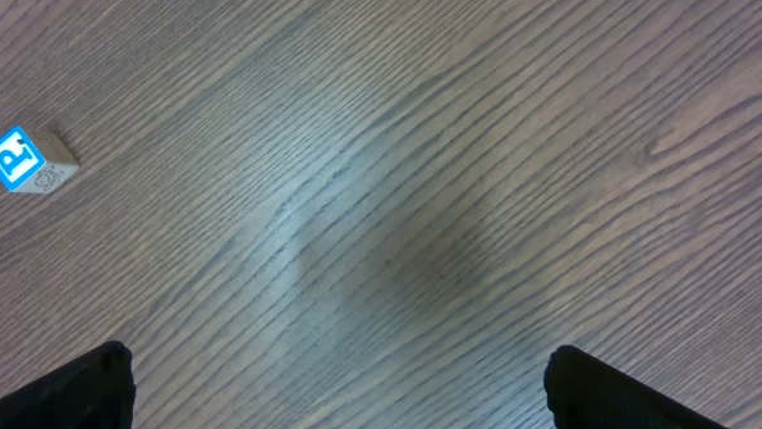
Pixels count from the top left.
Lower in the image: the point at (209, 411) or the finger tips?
the point at (209, 411)
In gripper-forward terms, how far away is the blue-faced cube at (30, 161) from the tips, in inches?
6.5 in
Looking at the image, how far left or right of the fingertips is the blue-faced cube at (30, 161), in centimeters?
19.4 cm to the left
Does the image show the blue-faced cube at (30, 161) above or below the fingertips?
above
